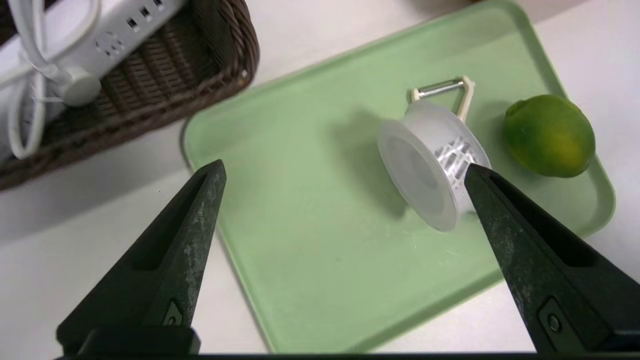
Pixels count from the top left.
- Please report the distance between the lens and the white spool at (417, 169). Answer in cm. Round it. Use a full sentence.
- From the viewpoint of this photo, the white spool at (417, 169) is 27 cm away.
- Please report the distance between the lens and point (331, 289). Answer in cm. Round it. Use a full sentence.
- From the viewpoint of this photo, point (331, 289) is 31 cm away.
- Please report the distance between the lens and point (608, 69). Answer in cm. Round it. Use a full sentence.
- From the viewpoint of this photo, point (608, 69) is 36 cm away.
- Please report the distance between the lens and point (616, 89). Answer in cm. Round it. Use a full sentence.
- From the viewpoint of this photo, point (616, 89) is 36 cm away.
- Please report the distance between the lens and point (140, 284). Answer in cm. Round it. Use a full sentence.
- From the viewpoint of this photo, point (140, 284) is 7 cm away.
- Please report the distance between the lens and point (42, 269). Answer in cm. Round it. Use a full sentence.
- From the viewpoint of this photo, point (42, 269) is 28 cm away.
